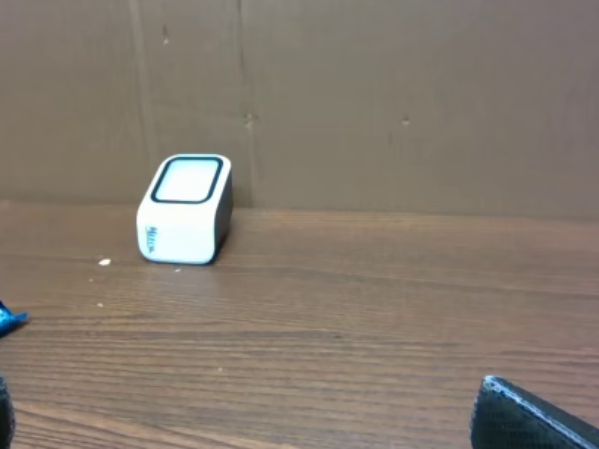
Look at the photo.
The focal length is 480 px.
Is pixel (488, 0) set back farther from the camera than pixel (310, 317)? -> Yes
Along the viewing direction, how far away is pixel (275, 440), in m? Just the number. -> 0.309
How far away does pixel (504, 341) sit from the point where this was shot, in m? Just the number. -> 0.405
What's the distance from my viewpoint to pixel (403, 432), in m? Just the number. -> 0.319
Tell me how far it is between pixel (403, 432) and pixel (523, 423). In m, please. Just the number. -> 0.259
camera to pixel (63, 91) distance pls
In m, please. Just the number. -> 0.641
